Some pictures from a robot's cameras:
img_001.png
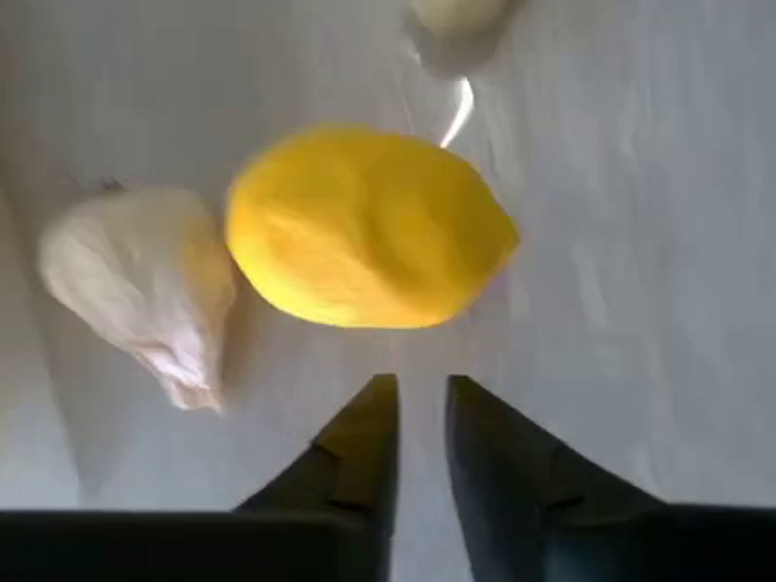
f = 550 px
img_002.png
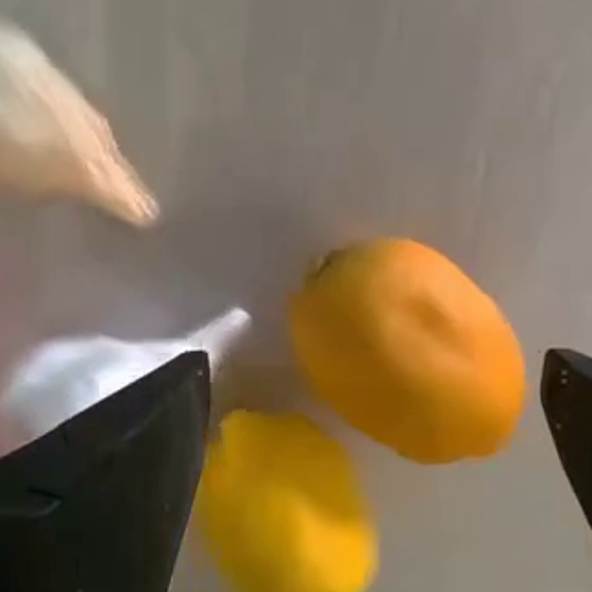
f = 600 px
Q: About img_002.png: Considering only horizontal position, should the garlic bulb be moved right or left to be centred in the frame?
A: right
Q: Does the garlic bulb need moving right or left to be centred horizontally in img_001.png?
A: right
